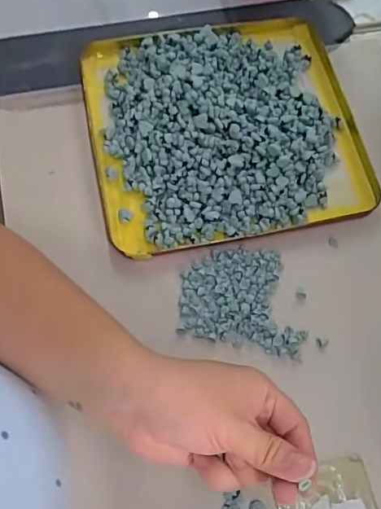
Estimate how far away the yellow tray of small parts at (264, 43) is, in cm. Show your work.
Endpoints: (92, 157), (351, 110)
Actual size ~ 23.9 cm
Size in pixels = sqrt((351 - 92)**2 + (157 - 110)**2) = 263 px
Focal length ~ 480 px
Depth = focal length * actual size / size in pixels = 480 * 23.9 / 263 = 43.6 cm
